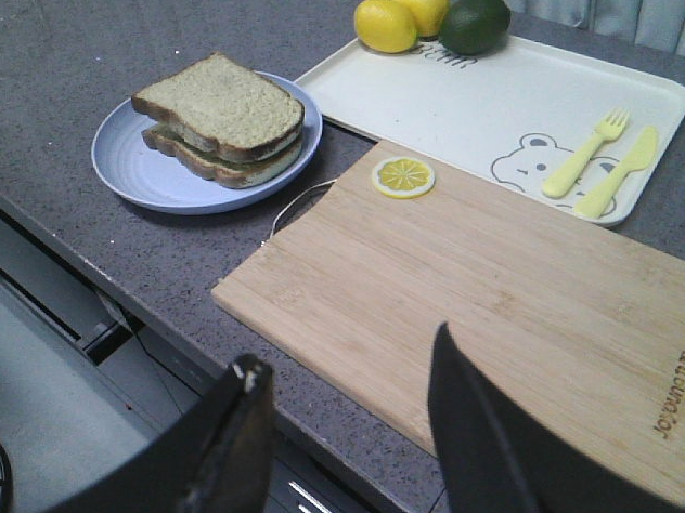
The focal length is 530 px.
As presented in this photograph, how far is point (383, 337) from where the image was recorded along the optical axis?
1.246 feet

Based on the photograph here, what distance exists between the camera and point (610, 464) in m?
0.317

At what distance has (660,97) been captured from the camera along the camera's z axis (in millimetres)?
586

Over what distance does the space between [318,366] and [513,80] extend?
0.432 metres

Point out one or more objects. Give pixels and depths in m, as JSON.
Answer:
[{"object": "cutting board", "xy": [481, 289], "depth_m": 0.405}, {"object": "tray", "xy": [460, 99], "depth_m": 0.598}]

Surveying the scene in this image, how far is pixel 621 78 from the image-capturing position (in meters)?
0.612

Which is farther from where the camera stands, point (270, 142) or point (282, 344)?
point (270, 142)

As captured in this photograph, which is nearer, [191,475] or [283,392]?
[191,475]

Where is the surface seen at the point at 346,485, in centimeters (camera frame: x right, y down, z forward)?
(0.3, 15.7, 37.3)

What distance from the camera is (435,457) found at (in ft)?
1.109

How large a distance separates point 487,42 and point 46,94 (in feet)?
1.749

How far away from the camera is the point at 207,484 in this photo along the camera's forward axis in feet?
0.232

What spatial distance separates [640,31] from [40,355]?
148.1cm

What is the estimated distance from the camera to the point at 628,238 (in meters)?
0.433

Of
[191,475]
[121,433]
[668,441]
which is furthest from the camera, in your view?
[121,433]

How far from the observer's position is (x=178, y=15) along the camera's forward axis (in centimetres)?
77.1

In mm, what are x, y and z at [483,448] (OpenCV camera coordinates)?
(20, 28, 79)

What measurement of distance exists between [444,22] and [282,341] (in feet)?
1.508
